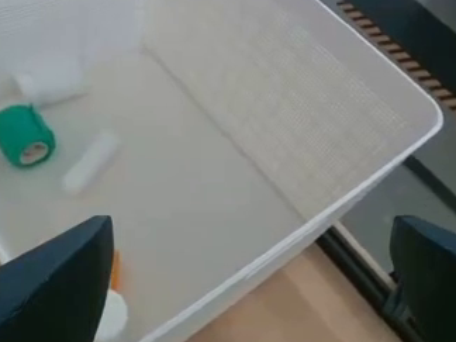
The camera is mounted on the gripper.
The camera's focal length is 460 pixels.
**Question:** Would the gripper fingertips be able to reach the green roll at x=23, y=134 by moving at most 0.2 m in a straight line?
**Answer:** no

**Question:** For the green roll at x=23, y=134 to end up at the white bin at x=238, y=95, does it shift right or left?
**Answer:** right

